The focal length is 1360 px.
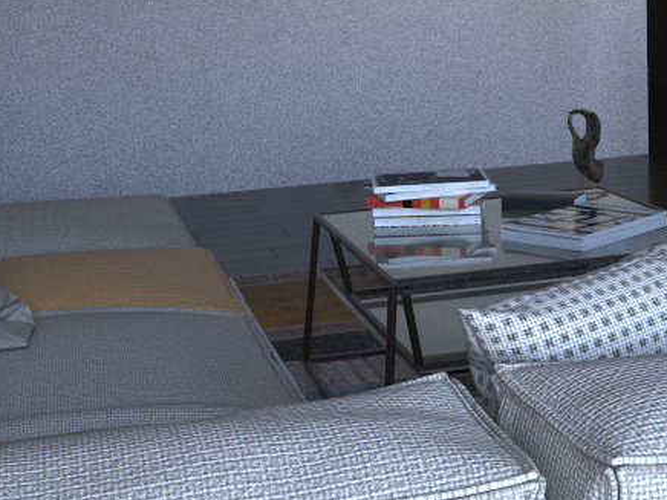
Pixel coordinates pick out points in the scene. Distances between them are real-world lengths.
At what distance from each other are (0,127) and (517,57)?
2363 millimetres

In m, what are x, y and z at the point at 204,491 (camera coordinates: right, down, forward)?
(-0.09, 0.17, 0.98)

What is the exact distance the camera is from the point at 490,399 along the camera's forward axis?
1.33m

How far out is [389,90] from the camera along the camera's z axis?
6.23 metres

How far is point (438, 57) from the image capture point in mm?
6246

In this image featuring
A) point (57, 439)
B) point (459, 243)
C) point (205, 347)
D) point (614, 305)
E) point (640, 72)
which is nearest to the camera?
point (57, 439)

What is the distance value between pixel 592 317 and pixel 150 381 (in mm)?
940

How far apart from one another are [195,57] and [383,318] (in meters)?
3.15

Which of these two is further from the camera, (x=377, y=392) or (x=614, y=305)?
(x=614, y=305)

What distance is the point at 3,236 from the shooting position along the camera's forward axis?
11.0ft

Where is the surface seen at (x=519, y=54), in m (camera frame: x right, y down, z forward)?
(0.87, -0.92, 6.32)

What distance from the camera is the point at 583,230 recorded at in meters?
2.79

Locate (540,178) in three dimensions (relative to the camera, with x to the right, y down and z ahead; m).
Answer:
(0.93, -0.32, 6.05)

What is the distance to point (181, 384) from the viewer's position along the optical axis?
206 cm

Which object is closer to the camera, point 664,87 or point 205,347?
point 205,347

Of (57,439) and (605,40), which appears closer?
(57,439)

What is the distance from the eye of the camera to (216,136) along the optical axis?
6109mm

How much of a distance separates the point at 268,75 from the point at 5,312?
3.90 metres

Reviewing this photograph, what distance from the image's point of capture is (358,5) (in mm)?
6122

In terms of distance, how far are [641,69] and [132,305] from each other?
14.5ft

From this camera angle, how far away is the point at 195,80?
19.8ft

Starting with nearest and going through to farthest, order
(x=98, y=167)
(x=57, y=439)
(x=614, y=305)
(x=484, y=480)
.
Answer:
(x=484, y=480) → (x=57, y=439) → (x=614, y=305) → (x=98, y=167)

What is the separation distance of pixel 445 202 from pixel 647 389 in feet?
6.46
